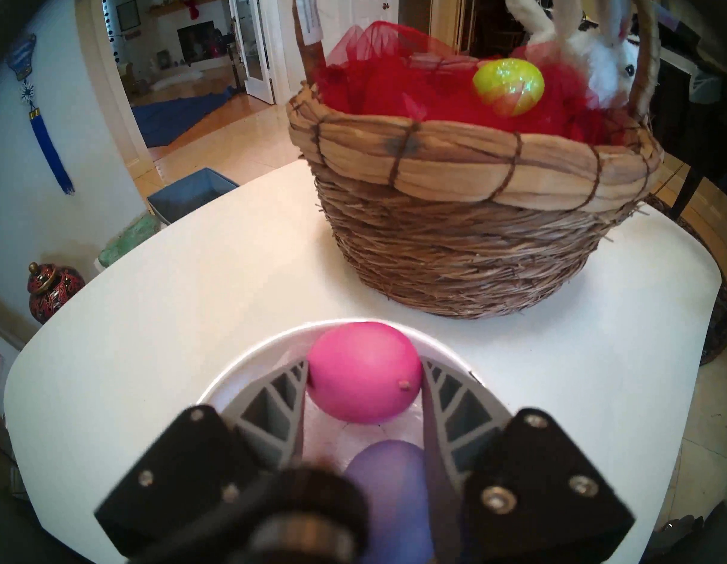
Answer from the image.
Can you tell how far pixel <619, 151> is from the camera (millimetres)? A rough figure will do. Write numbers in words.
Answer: one hundred four millimetres
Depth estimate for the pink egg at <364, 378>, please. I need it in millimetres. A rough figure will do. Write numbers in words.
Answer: one hundred seven millimetres
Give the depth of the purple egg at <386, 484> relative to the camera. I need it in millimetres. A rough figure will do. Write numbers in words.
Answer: ninety-two millimetres
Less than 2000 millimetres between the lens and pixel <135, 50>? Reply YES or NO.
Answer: NO
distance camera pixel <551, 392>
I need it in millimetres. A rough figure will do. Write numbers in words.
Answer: one hundred sixty-five millimetres
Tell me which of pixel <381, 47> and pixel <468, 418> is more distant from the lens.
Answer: pixel <381, 47>
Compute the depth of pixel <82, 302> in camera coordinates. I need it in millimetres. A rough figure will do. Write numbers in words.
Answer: two hundred twenty millimetres
